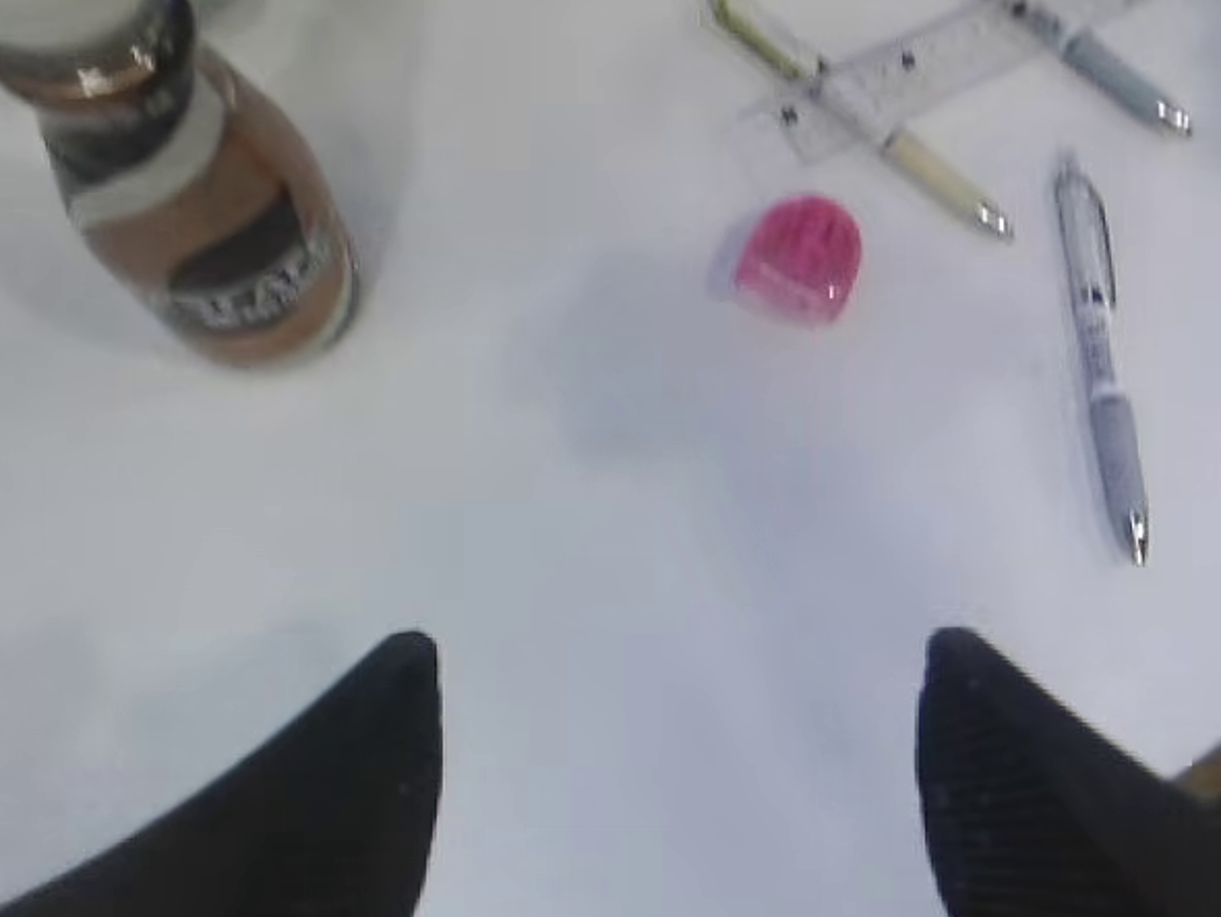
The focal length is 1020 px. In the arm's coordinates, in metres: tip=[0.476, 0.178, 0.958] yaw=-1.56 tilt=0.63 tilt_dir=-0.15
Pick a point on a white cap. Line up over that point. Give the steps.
White cap: pixel (52, 11)
Spot straight below the gripper: (600, 700)
Error right in the picture ≈ -0.103 m
Error up in the picture ≈ 0.112 m
Picture right, in the arm's axes = (cos(yaw), sin(yaw)) = (cos(-1.56), sin(-1.56)) = (0.011, -1.000)
Picture up, in the arm's axes = (-sin(yaw), cos(yaw)) = (1.000, 0.011)
Move = error right × picture right + error up × picture up = -0.103 × (0.011, -1.000) + 0.112 × (1.000, 0.011) = (0.111, 0.104) m
New position = tip + move = (0.476, 0.178) + (0.111, 0.104) = (0.587, 0.282) m
Length of the move = √(0.111² + 0.104²) = 0.152 m
Already lined up (within 0.02 m)? 0.152 ≥ 0.02, so no
